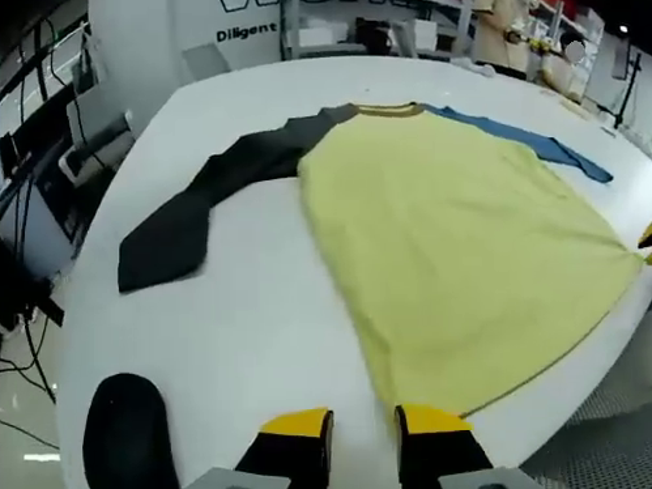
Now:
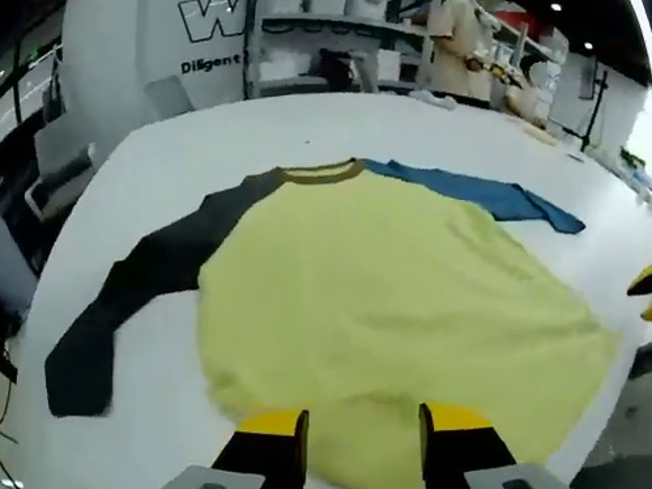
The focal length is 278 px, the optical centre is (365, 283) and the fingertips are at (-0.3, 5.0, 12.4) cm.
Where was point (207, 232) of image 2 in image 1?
[297, 140]
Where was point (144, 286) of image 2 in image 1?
[240, 176]
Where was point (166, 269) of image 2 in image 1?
[262, 163]
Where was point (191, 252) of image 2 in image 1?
[286, 152]
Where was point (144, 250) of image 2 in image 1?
[241, 146]
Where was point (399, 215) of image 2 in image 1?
[460, 143]
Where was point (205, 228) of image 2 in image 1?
[293, 139]
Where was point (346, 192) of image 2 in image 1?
[411, 126]
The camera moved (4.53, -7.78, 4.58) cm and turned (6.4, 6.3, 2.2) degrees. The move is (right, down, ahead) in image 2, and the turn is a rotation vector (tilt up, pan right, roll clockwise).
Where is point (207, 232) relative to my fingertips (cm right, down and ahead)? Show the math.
Match in image 1: (297, 140)
Lens distortion: too large to triangulate
Depth by eye ≈ 24.8 cm
Right of the camera ≈ -16.2 cm
Down from the camera ≈ -5.2 cm
Offset = (right, down, depth) - fingertips = (-16.2, -5.2, 24.8) - (-0.3, 5.0, 12.4) = (-15.9, -10.2, 12.4) cm
Between the fingers? no
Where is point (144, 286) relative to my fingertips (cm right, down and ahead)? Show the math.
Match in image 1: (240, 176)
Lens distortion: too large to triangulate
Depth by eye ≈ 19.3 cm
Right of the camera ≈ -20.1 cm
Down from the camera ≈ 0.3 cm
Offset = (right, down, depth) - fingertips = (-20.1, 0.3, 19.3) - (-0.3, 5.0, 12.4) = (-19.8, -4.7, 6.9) cm
Between the fingers? no
